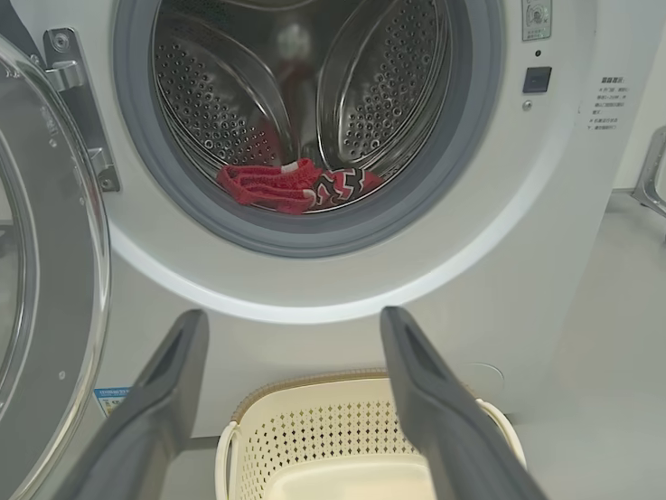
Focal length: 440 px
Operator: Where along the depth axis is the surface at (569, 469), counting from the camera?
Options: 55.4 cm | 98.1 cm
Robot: 55.4 cm
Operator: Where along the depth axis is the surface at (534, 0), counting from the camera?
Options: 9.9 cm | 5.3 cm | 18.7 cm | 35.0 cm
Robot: 35.0 cm
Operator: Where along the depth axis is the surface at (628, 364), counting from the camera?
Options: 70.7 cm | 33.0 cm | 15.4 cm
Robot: 70.7 cm
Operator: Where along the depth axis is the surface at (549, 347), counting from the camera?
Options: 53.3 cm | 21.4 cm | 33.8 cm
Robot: 53.3 cm
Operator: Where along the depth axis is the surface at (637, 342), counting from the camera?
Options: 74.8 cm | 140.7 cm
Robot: 74.8 cm
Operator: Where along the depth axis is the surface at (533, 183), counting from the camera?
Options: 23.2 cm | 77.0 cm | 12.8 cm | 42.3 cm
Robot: 42.3 cm
